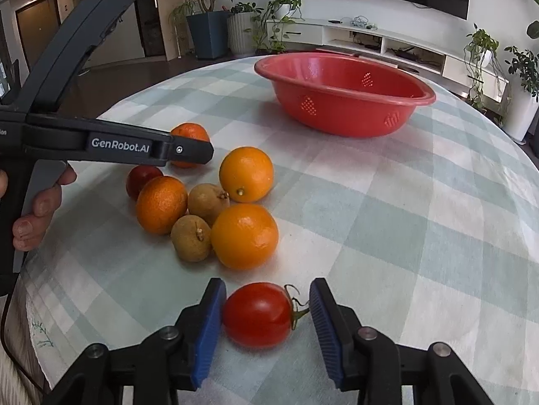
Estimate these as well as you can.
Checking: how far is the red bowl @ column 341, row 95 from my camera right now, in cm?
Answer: 17.3
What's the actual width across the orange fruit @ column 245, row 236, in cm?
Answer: 3.5
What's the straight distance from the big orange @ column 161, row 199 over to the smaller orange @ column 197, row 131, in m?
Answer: 0.080
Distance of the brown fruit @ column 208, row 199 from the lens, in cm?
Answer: 15.5
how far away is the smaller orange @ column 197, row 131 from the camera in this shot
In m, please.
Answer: 0.199
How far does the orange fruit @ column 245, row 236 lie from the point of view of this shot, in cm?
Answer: 13.0
